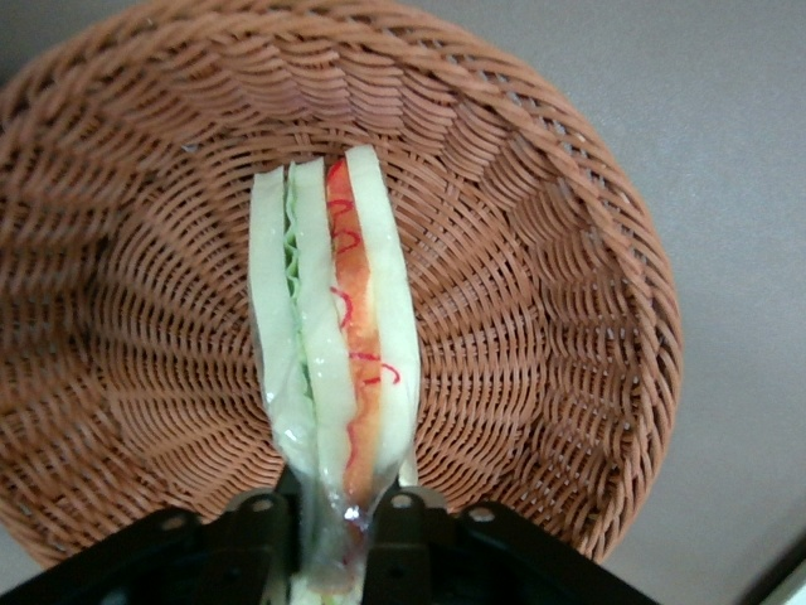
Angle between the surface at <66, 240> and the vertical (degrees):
27 degrees
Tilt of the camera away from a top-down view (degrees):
19 degrees
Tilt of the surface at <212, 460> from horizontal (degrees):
1 degree
